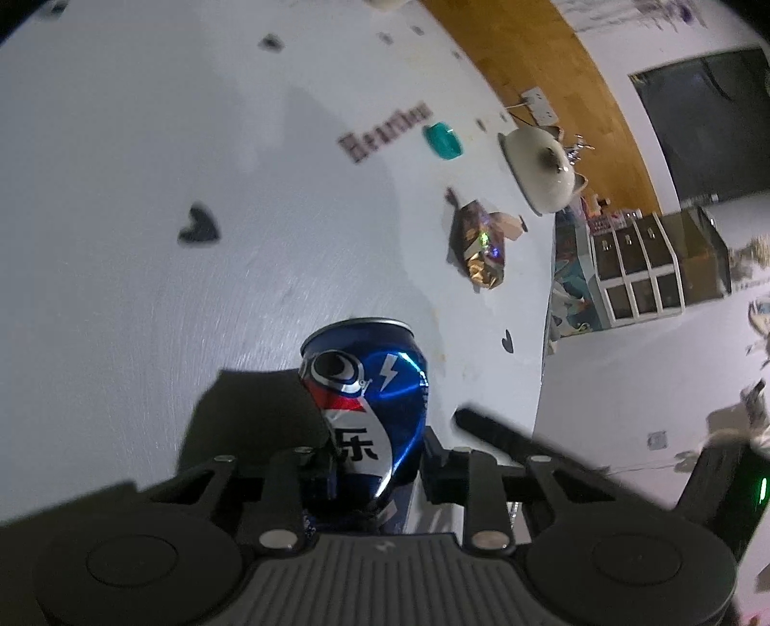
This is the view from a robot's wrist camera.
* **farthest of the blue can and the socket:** socket
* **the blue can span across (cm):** 3.5
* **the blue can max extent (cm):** 6.0
